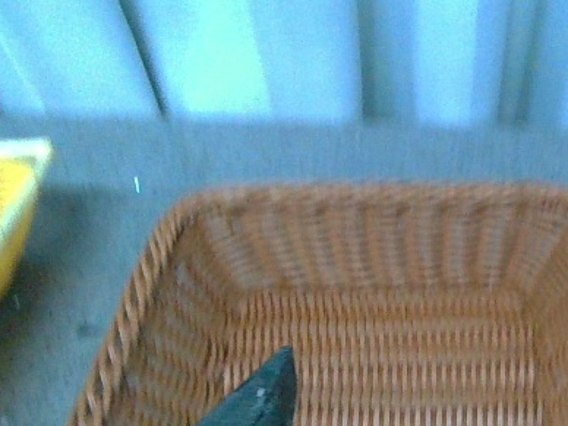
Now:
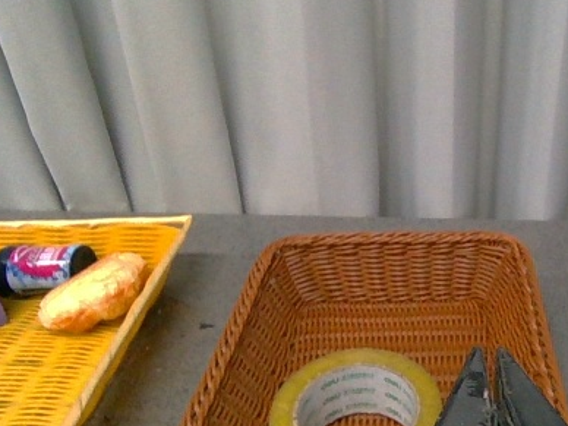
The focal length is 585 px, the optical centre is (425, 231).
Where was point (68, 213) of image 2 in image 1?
out of view
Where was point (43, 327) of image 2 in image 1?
out of view
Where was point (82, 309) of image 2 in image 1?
out of view
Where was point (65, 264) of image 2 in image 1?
out of view
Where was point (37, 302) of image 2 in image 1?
out of view
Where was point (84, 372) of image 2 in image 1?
out of view
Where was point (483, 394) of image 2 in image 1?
on the gripper
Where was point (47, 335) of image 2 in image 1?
out of view
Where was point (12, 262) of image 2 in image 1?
out of view
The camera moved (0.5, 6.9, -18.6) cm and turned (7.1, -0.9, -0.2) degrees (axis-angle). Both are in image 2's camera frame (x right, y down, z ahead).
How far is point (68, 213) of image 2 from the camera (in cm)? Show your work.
Same point in image 1: out of view, so can't triangulate
Depth by eye ≈ 72.6 cm
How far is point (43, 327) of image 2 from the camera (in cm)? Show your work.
Same point in image 1: out of view, so can't triangulate
Depth by eye ≈ 52.9 cm
